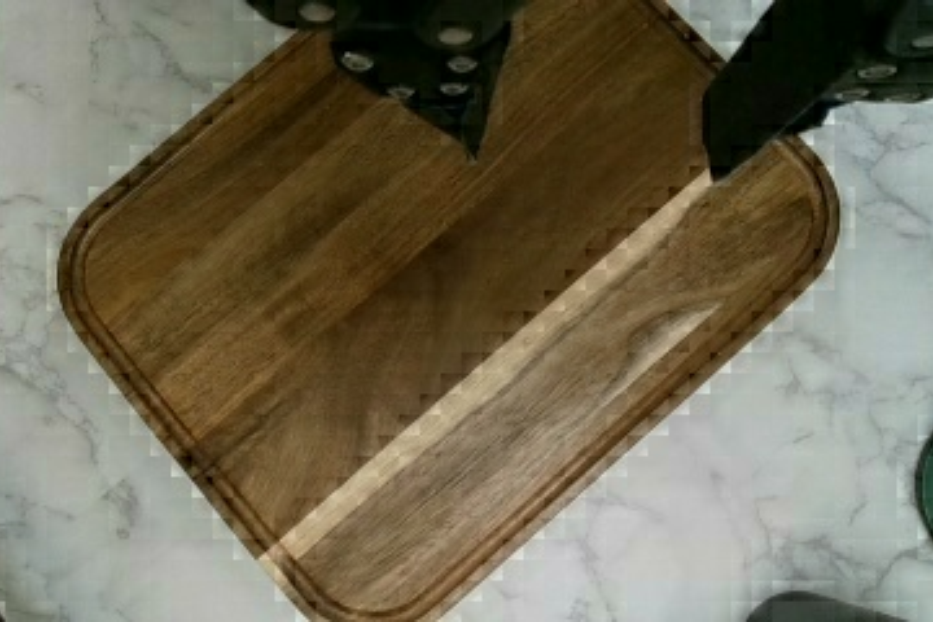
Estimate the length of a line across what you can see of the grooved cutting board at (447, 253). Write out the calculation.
Real size ≈ 39.1 cm
Edge pixels: (191, 473), (697, 39)
Apparent size = √((697 - 191)² + (473 - 39)²) = 667 px
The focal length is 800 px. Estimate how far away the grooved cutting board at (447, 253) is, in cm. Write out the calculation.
Distance from the camera = focal length · real size / apparent size = 800 · 39.1 / 667 = 46.9 cm
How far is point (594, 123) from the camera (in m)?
0.474
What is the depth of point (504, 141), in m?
0.474
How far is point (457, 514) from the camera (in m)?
0.444
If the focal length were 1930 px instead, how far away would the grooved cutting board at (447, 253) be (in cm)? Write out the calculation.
Distance from the camera = focal length · real size / apparent size = 1930 · 39.1 / 667 = 113.1 cm
